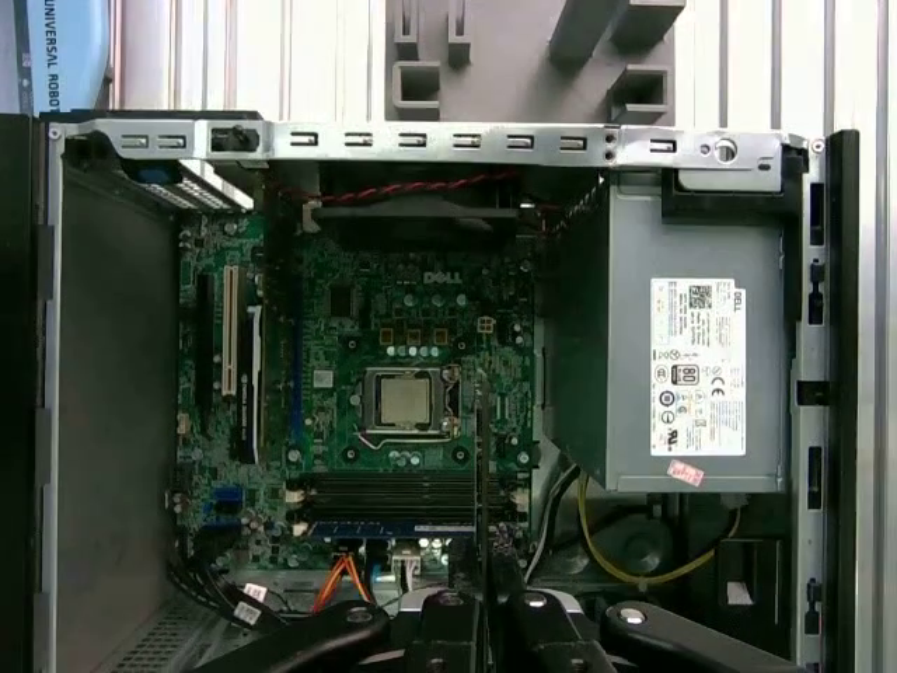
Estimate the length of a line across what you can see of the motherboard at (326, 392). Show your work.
Actual size ≈ 24.3 cm
Edges: (178, 389), (534, 398)
Apparent size = √((534 − 178)² + (398 − 389)²) = 356 px
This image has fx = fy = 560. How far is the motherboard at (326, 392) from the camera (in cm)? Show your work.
Depth = focal length × actual size / apparent size = 560 × 24.3 / 356 = 38.2 cm
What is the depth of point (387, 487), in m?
0.376
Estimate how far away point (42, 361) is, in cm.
22.8
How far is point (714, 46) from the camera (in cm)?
39.8
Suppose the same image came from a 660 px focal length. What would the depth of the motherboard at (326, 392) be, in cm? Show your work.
Depth = focal length × actual size / apparent size = 660 × 24.3 / 356 = 45.1 cm
